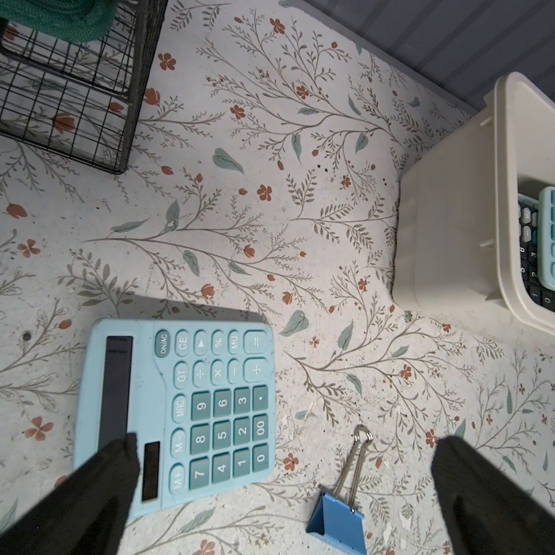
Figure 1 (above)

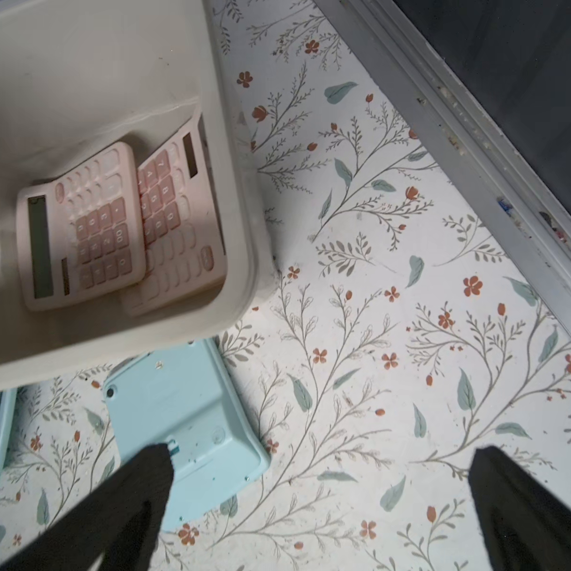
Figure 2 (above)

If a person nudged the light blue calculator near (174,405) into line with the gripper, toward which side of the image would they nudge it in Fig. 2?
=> Right
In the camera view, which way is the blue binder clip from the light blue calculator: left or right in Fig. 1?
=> Right
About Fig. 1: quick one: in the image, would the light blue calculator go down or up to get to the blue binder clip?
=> Down
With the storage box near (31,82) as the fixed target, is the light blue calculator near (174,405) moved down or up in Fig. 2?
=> Up
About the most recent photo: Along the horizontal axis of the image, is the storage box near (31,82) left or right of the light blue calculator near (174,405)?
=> Left
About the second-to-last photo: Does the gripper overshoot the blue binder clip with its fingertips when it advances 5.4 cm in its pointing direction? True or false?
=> False
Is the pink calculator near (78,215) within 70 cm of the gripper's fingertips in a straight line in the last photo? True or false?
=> True
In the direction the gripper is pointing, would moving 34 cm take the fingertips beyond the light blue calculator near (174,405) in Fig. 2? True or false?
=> True
